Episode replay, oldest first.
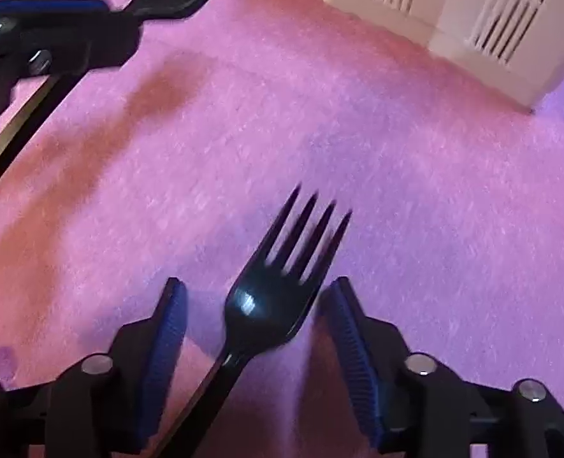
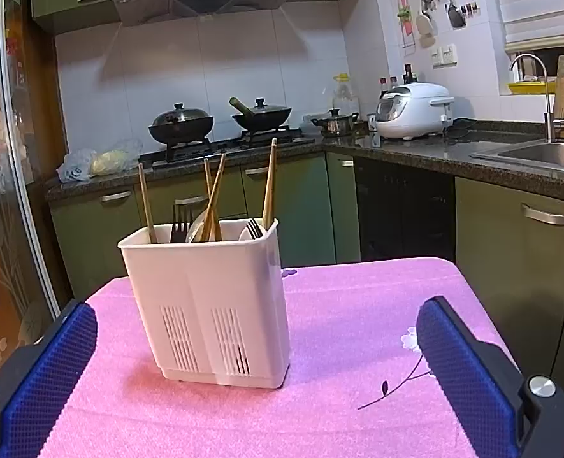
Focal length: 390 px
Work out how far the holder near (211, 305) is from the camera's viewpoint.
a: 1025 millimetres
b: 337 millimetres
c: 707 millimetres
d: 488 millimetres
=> b
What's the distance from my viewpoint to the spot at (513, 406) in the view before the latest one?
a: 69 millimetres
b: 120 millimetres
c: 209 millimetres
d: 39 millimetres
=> a
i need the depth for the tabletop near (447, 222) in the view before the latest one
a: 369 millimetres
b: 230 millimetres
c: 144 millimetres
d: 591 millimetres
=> c
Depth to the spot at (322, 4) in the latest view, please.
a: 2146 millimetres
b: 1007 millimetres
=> a
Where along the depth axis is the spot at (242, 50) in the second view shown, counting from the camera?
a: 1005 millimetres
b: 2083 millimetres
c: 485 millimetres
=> b
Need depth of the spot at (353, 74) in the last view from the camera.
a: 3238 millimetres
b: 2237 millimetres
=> b
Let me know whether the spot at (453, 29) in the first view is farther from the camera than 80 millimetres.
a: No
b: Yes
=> b
